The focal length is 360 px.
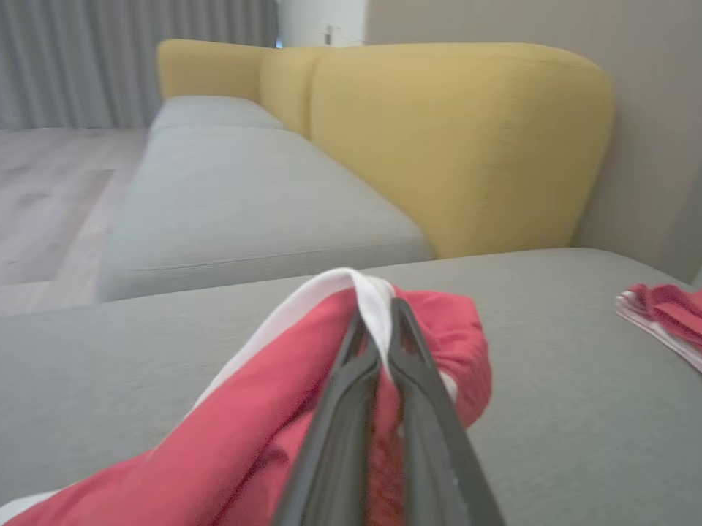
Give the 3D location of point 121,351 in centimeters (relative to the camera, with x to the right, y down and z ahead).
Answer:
(-19.3, 7.5, 31.0)

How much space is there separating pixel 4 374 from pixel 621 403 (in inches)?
19.67

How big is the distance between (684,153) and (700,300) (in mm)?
335

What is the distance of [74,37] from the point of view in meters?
2.848

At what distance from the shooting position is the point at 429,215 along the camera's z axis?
2.493 ft

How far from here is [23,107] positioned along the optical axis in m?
2.919

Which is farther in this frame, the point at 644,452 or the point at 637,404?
the point at 637,404

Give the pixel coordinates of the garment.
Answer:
[265, 409]

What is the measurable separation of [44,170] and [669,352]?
2.668m

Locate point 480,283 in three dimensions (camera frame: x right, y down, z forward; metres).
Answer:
(0.164, 0.025, 0.439)

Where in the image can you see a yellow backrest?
(455, 138)

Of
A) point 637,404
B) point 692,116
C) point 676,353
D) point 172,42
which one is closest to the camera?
point 637,404

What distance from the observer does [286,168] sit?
893 mm

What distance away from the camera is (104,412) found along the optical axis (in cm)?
25.4

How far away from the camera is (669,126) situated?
1.930 ft

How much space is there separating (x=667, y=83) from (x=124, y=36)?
3.652m

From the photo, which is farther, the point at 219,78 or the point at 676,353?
the point at 219,78

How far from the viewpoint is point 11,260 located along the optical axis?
3.860ft

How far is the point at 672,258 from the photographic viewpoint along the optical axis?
64.1cm
